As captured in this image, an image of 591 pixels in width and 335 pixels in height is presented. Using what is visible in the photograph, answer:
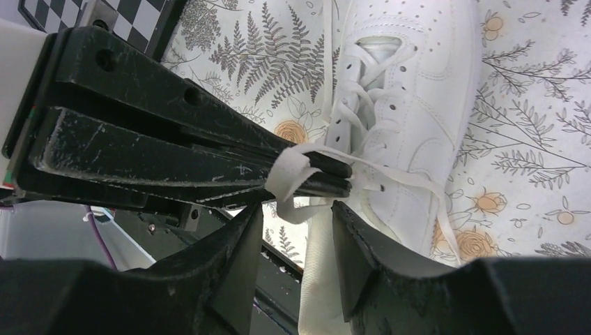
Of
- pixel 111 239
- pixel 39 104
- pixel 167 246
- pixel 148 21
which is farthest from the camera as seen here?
pixel 111 239

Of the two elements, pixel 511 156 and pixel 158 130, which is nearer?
pixel 158 130

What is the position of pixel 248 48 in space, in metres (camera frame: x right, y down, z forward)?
(-0.053, -0.129, 0.317)

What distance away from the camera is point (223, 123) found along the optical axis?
128mm

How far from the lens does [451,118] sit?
0.19m

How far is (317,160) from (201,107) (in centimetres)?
5.5

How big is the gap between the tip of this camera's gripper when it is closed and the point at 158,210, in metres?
0.08

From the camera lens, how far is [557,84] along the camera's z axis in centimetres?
20.8

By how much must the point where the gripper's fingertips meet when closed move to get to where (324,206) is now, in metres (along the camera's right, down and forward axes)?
(0.014, 0.000, 0.009)

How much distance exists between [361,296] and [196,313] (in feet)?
0.13

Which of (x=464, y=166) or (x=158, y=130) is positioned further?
(x=464, y=166)

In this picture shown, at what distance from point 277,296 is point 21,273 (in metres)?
0.33

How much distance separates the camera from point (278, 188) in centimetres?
13.2

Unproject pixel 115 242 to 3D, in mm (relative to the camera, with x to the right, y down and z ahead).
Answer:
(-283, 111, 462)

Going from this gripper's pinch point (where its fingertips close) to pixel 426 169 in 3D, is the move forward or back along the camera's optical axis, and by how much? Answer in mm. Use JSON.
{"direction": "forward", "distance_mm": 39}

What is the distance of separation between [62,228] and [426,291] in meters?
0.67

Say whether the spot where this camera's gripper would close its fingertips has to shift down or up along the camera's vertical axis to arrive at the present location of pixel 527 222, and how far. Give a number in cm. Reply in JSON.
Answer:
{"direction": "down", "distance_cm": 2.1}

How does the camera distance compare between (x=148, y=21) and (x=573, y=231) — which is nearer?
(x=573, y=231)

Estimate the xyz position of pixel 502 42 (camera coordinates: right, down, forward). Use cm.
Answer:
(15.0, -9.5, 21.9)

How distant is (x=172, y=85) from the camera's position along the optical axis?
0.12 meters

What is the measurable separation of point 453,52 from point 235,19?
23.2 cm

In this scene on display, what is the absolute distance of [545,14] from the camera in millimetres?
207

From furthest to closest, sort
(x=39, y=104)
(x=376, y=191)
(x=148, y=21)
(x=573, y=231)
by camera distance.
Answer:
(x=148, y=21), (x=573, y=231), (x=376, y=191), (x=39, y=104)

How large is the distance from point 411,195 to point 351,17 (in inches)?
4.87

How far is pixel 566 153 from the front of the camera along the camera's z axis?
210mm

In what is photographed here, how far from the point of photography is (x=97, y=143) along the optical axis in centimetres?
10.4

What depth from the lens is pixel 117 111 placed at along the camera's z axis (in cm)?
11.3
